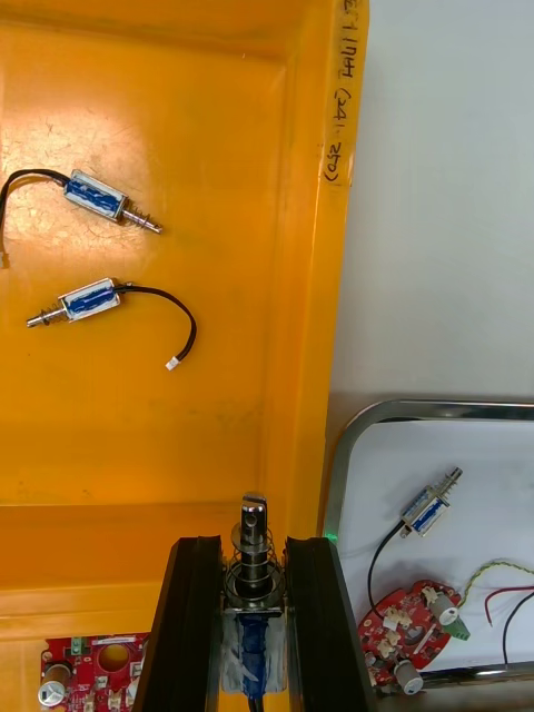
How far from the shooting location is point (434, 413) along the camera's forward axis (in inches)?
10.35

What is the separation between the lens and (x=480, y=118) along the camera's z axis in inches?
10.45

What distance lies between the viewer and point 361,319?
0.278 m

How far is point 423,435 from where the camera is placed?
11.80 inches

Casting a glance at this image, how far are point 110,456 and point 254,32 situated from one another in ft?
0.816

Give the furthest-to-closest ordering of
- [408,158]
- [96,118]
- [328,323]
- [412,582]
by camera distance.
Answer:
[412,582]
[408,158]
[96,118]
[328,323]

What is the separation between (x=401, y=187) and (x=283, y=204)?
0.078 metres

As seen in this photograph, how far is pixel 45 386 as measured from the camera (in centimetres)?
25.6

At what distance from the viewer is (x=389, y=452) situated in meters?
0.298

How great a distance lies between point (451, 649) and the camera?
34.4 centimetres

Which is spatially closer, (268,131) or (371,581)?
(268,131)

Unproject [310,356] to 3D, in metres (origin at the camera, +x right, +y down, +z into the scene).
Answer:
(0.026, 0.005, 0.207)

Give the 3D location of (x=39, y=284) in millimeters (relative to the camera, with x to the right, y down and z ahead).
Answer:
(-122, -34, 244)

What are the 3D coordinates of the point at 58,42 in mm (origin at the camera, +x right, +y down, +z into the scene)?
(-102, -155, 222)

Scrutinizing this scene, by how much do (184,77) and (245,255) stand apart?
0.100 meters

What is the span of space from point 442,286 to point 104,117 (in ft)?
0.737

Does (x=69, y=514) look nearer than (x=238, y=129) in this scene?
No

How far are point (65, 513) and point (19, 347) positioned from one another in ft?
0.345

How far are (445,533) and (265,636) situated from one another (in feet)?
0.898

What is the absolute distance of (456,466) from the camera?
1.015 ft

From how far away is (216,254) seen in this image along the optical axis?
0.255m

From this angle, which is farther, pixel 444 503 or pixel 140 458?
pixel 444 503

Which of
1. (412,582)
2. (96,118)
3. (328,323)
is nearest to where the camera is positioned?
(328,323)
